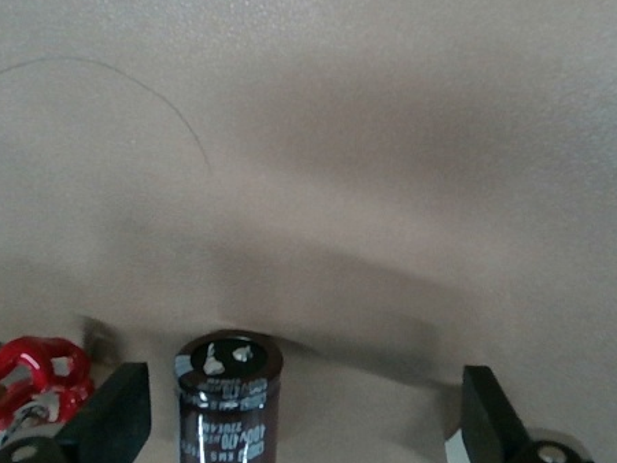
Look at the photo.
Operator: Up or down in the image to point at the brass fitting?
Robot: up
Operator: What's the distance from my viewpoint to the brass fitting? Round it. Write numbers in words.
Robot: fourteen centimetres
Operator: Would you say the upright black electrolytic capacitor is left or right of the gripper?
Robot: left
Operator: can u tell if the brass fitting is left or right of gripper
Robot: left
Operator: What depth would a depth sensor at the camera report for the upright black electrolytic capacitor? Round it. Write numbers in words.
Robot: fourteen centimetres
